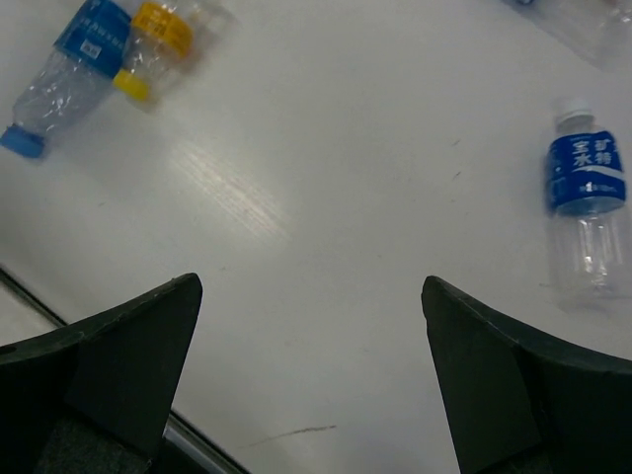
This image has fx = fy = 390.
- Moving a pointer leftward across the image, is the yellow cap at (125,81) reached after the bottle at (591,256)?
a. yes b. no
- a. yes
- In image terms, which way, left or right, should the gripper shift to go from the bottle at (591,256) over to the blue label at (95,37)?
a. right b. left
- b. left
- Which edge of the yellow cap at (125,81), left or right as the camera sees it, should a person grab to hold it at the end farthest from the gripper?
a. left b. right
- a. left
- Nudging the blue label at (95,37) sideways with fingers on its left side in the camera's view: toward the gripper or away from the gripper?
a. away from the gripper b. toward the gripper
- b. toward the gripper
